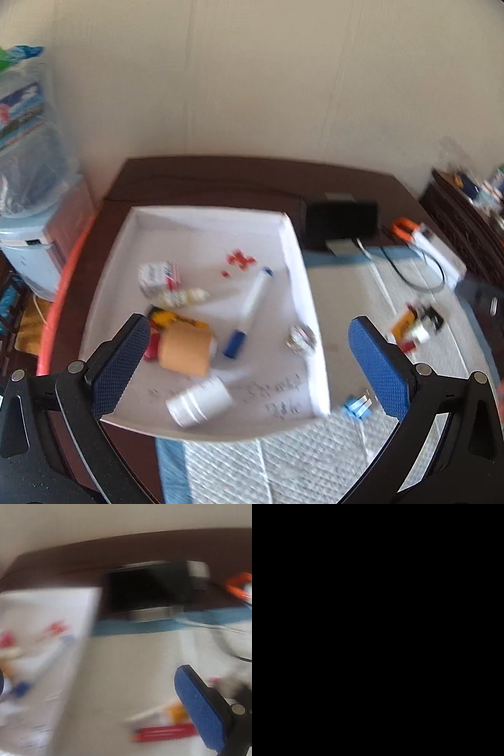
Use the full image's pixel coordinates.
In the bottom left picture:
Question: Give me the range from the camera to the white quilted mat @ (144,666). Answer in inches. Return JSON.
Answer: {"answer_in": 11.7}

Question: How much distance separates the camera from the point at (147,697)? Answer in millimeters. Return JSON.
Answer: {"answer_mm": 267}

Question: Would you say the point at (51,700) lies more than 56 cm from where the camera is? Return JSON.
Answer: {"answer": false}

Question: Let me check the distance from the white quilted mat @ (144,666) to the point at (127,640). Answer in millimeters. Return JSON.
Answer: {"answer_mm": 57}

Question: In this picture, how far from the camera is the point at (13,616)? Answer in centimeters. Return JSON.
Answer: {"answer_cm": 40.7}

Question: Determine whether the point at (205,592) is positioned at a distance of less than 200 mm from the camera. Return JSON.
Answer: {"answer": false}

